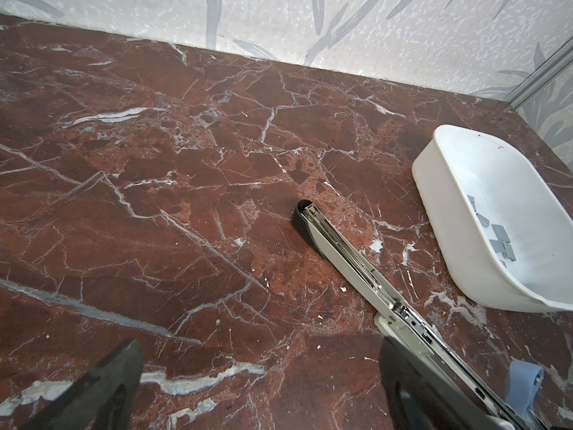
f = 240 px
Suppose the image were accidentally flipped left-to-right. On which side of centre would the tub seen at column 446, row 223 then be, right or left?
left
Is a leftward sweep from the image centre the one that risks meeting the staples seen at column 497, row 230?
no
